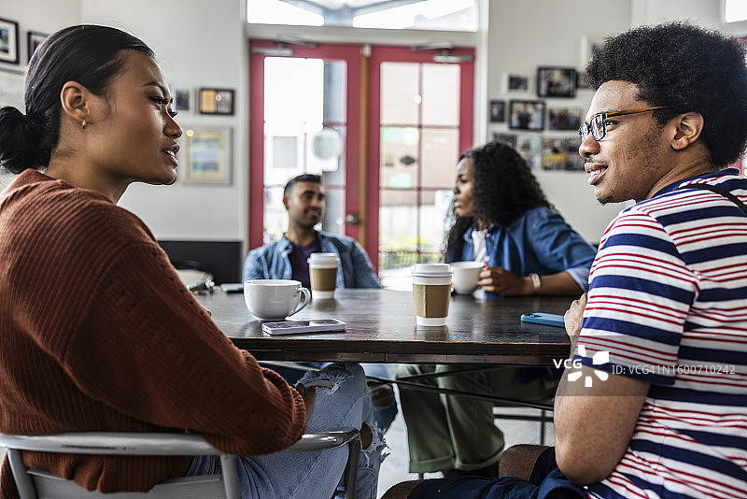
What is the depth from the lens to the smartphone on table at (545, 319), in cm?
149.9
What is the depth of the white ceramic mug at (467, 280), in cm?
199.1
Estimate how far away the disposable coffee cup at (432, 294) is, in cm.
141.6
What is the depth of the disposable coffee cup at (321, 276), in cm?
191.9
